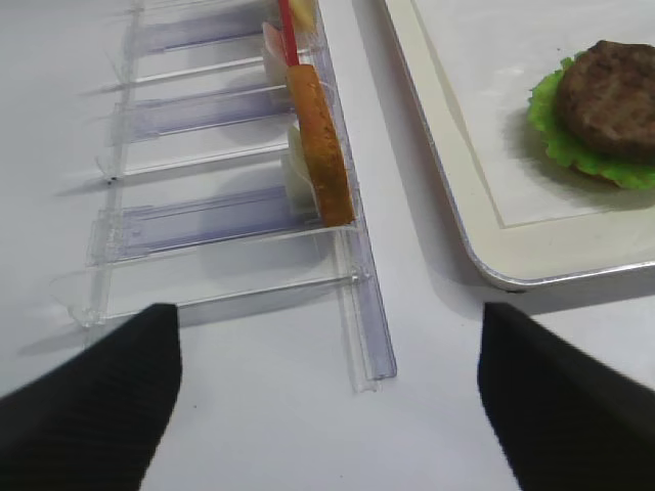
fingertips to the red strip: 2.4 cm to the left, 5.0 cm up and 27.3 cm forward
